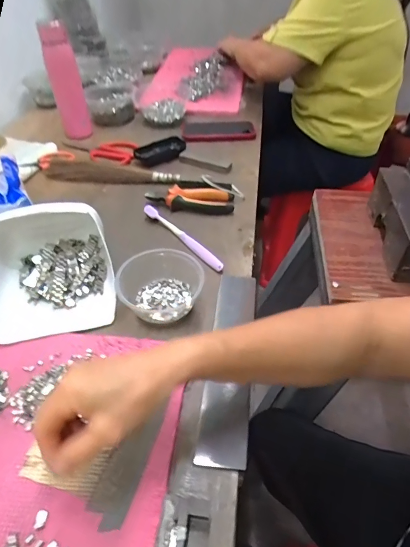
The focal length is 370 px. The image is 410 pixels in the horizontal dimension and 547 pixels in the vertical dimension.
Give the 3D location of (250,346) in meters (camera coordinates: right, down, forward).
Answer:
(0.038, 0.062, 0.311)

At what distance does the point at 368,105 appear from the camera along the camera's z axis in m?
0.994

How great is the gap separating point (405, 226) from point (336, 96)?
65.5 centimetres

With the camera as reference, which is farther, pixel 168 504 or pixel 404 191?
pixel 404 191

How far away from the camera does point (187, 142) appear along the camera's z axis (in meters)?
0.780

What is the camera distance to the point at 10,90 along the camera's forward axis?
96.4 centimetres

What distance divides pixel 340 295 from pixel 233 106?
0.616 metres

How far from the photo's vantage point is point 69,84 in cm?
76.9

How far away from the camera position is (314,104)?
104.1cm

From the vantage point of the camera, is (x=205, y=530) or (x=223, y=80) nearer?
(x=205, y=530)

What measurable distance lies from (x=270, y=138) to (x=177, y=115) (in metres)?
0.371

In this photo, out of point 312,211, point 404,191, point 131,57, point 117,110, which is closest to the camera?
point 404,191

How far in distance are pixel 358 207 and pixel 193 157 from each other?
33.6cm

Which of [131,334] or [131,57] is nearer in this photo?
[131,334]

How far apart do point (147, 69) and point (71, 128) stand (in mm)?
512

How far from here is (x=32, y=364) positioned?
1.344 ft

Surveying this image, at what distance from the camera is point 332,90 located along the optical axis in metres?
1.014

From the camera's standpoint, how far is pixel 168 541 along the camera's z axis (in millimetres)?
280

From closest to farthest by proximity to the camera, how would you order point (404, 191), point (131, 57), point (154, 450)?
point (154, 450)
point (404, 191)
point (131, 57)

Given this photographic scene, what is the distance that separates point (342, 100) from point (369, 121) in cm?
9.5

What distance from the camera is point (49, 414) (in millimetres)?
275

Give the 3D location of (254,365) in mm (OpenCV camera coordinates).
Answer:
(43, 79, 316)

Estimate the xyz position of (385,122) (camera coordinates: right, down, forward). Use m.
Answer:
(0.522, -0.434, 1.055)
